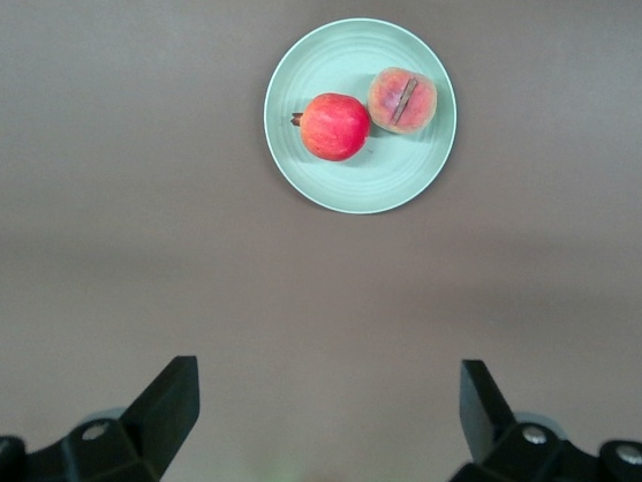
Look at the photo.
**how far is the red-yellow fruit seen at (x=401, y=96) in front of gripper along the direction its pointing
A. 0.545m
B. 0.330m**
B. 0.330m

**How far does the arm still need to advance before the fingertips are even with the green plate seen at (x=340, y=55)?
A. 0.201m
B. 0.104m
C. 0.748m
D. 0.388m**
D. 0.388m

**up/down in my cam frame to face the green plate
A. up
B. down**
A. up

**State whether the red-yellow fruit seen at (x=401, y=96) appears left or right of the gripper.
A. right
B. left**
A. right

